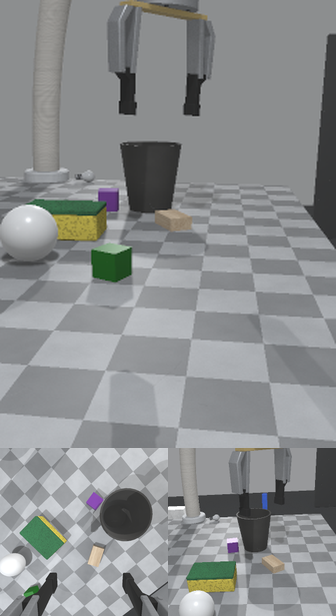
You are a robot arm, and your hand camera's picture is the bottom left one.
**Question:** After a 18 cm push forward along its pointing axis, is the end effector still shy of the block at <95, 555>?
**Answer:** No

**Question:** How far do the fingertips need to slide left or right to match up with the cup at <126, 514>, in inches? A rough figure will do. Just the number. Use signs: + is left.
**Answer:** -4

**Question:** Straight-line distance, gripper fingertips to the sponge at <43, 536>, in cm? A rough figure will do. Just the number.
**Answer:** 16

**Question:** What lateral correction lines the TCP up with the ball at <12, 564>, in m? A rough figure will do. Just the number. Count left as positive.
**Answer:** 0.18

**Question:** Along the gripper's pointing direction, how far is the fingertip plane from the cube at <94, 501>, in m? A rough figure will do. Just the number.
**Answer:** 0.12

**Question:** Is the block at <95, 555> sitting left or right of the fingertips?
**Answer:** right

